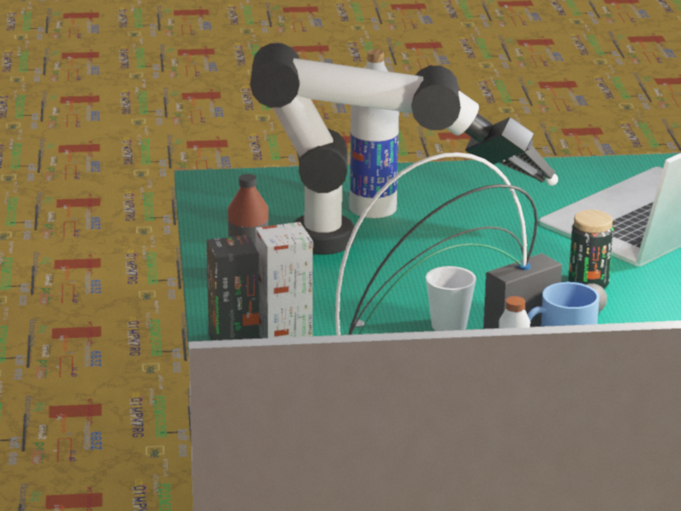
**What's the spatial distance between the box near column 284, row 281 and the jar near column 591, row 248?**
1.8 ft

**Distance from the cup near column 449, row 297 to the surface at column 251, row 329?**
1.1 ft

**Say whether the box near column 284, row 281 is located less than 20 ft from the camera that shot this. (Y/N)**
Y

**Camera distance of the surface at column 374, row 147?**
12.6 ft

